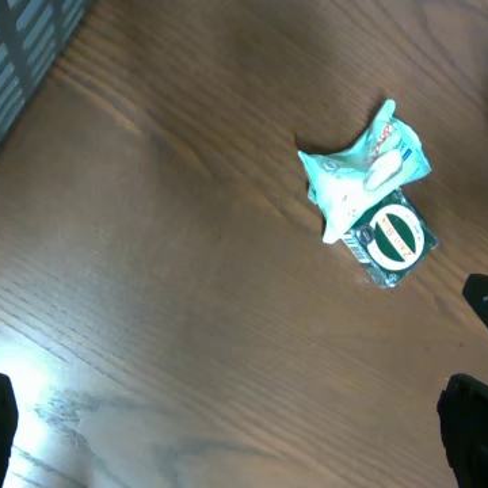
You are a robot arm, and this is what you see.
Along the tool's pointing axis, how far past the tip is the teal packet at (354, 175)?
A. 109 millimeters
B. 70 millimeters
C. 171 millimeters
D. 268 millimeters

D.

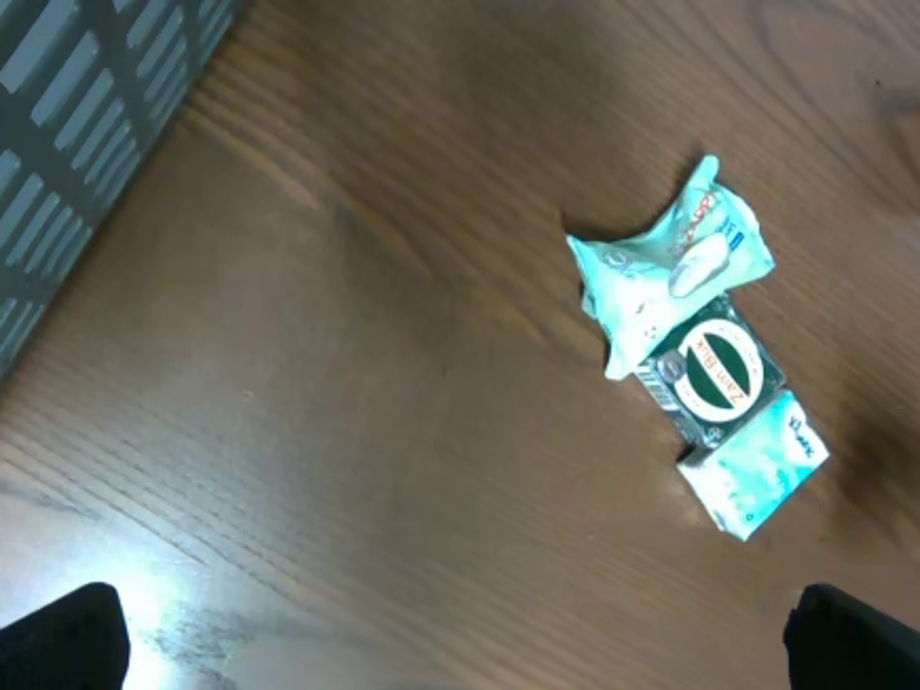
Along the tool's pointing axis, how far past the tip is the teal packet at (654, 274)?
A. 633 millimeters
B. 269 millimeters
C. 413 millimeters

B.

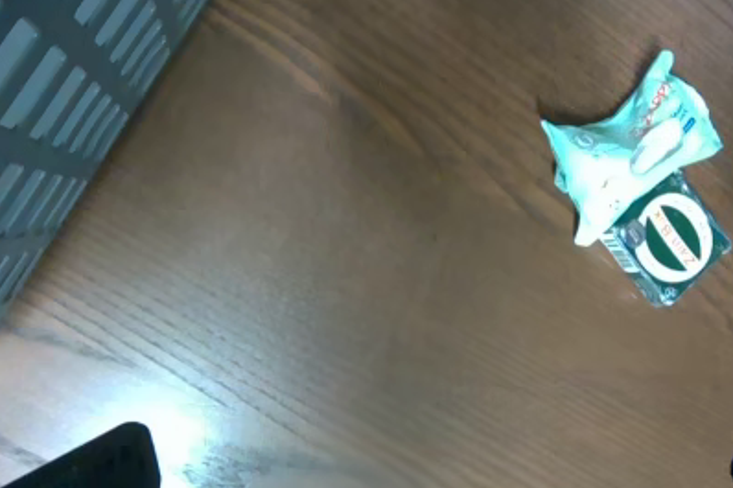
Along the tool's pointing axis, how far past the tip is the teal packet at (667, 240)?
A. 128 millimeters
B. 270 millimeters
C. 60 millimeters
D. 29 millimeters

B.

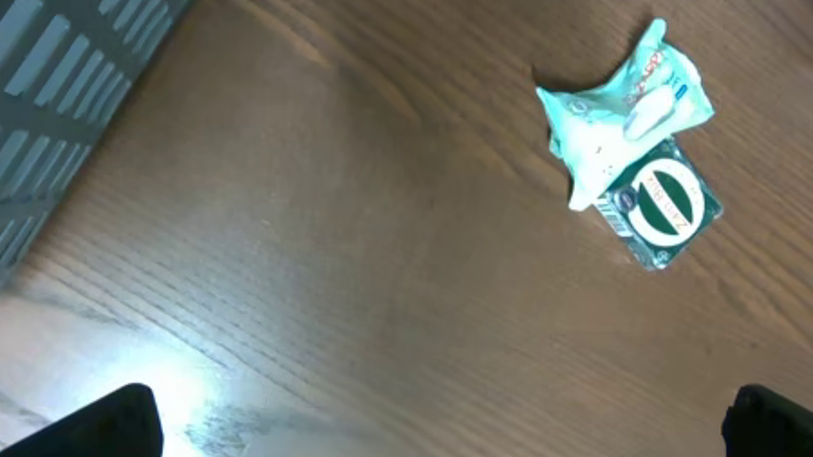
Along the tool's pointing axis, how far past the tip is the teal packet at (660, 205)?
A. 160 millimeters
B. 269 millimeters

B.

